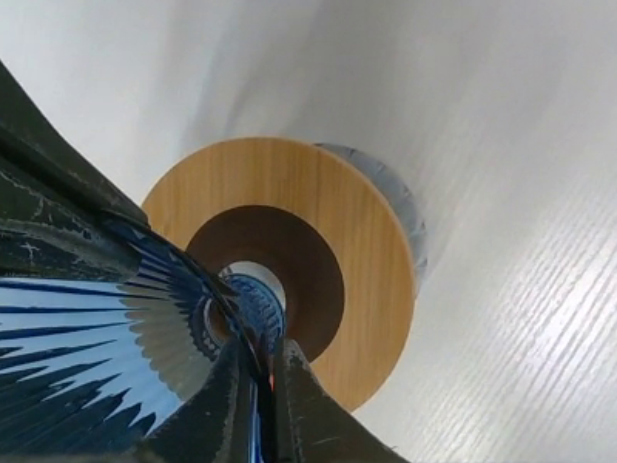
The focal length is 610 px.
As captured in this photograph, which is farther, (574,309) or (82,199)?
(574,309)

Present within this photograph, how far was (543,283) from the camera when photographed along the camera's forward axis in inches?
12.27

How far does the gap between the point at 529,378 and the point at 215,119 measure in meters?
0.221

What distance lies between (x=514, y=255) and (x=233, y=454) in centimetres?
26.4

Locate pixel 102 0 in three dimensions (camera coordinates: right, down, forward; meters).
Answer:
(-0.119, -0.133, 0.352)

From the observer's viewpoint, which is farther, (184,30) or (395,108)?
(184,30)

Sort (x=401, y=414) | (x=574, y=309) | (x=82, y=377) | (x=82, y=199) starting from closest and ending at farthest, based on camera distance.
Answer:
(x=82, y=199)
(x=82, y=377)
(x=574, y=309)
(x=401, y=414)

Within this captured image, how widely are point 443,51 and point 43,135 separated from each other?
0.239m

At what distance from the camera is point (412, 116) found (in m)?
0.317

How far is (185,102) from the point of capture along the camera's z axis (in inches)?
13.67

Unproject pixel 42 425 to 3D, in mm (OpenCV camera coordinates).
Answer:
(-75, 54, 160)

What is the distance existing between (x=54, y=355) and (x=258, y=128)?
202 mm

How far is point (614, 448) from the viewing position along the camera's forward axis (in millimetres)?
313

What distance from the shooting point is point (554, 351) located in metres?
0.315

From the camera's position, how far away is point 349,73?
1.056 feet

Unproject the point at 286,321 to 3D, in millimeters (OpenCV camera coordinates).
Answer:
(-9, 35, 230)

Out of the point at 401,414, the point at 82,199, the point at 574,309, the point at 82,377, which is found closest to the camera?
the point at 82,199

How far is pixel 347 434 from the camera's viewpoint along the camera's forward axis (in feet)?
0.274

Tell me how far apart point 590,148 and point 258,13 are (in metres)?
0.181

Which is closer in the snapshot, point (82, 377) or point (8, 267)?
point (8, 267)

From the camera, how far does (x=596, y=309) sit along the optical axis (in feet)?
1.007

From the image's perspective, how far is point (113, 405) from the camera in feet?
0.555

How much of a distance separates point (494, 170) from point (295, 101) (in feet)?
0.358
